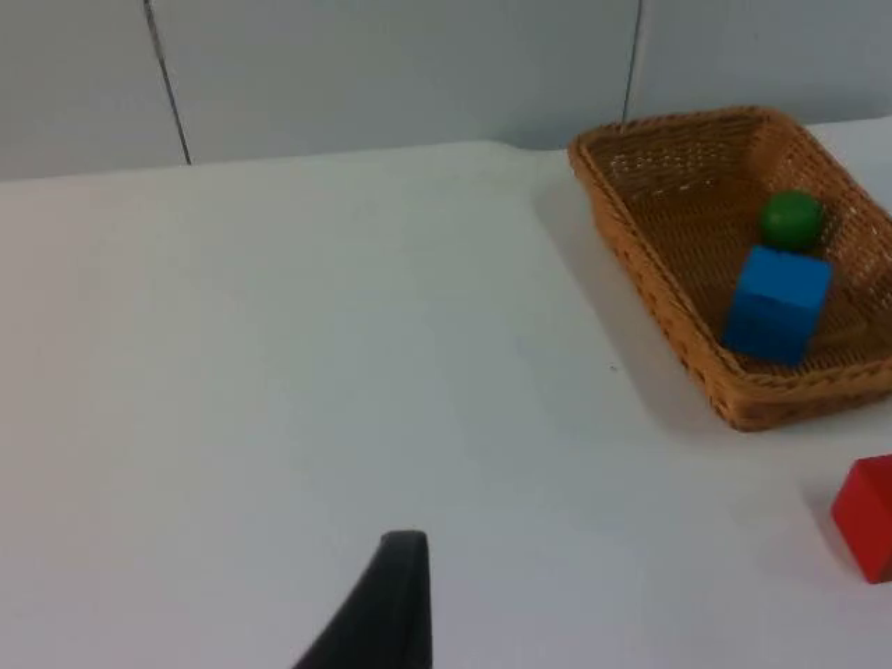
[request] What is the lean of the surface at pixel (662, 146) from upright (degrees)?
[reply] 15
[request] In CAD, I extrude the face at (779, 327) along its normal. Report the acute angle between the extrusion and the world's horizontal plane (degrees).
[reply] 0
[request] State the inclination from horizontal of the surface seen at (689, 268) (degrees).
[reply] 1
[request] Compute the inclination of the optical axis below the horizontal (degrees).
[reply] 43
